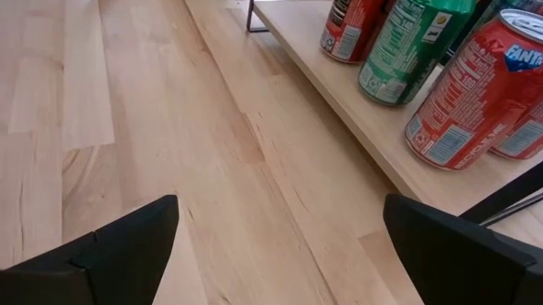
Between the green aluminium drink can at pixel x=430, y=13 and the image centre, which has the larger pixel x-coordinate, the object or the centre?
The object.
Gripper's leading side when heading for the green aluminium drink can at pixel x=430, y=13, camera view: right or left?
Right.
